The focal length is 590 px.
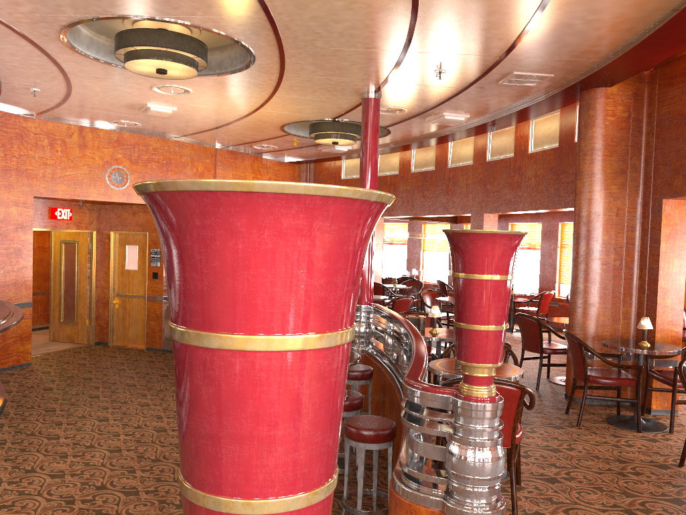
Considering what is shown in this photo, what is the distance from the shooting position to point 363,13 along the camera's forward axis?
429cm

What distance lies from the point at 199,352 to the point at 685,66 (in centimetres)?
588

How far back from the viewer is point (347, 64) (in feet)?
18.2

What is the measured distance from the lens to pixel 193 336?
800 mm

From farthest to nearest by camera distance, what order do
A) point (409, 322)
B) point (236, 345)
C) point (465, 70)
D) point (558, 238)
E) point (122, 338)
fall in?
1. point (558, 238)
2. point (122, 338)
3. point (465, 70)
4. point (409, 322)
5. point (236, 345)

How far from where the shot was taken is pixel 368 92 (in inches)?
258

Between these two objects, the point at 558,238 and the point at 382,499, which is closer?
the point at 382,499

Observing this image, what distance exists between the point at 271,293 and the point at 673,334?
590 cm

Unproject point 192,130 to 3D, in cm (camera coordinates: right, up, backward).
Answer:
(-235, 211, -929)

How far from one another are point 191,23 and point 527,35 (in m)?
2.62

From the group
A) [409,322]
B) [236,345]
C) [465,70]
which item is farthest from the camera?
[465,70]

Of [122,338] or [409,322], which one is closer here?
[409,322]

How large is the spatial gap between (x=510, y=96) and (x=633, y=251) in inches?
82.9

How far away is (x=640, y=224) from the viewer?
592 centimetres

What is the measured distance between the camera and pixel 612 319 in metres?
5.96

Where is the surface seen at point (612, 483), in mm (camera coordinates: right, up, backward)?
(1805, -1454, -3976)

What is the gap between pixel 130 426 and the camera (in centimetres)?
604

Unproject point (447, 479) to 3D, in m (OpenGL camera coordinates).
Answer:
(0.49, -1.00, -2.79)

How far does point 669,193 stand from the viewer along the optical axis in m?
5.49

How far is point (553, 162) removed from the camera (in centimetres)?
763

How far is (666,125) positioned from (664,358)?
7.17 ft

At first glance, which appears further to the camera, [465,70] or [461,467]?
[465,70]

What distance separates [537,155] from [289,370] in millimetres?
7805
